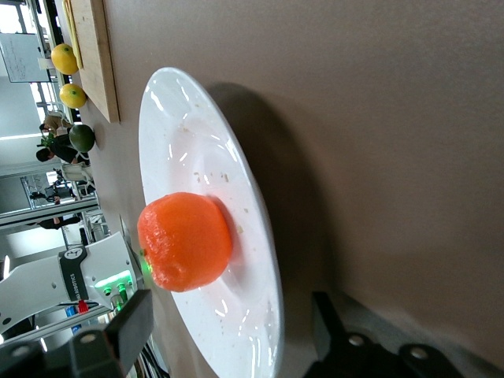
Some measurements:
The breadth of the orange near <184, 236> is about 59 millimeters.
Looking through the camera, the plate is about 232 millimeters away.
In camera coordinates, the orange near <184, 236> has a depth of 192 millimeters.
